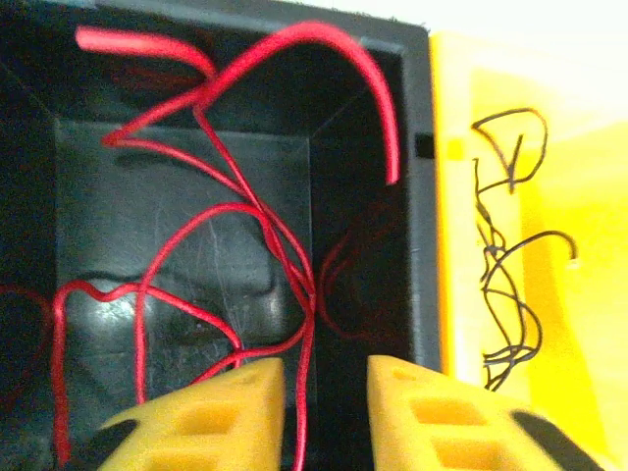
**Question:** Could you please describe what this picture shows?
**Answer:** A yellow two-fingered gripper is held above a black bin with tangled red cable in it, beside a yellow bin holding thin dark cable.

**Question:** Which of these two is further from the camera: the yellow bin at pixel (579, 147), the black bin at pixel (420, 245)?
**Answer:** yellow bin

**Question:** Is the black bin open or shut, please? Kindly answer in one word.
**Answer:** Open

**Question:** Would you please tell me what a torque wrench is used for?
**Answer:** A torque wrench is used to tighten a bolt or nut to a specific torque.

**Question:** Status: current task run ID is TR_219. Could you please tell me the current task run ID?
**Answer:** It is TR_219.

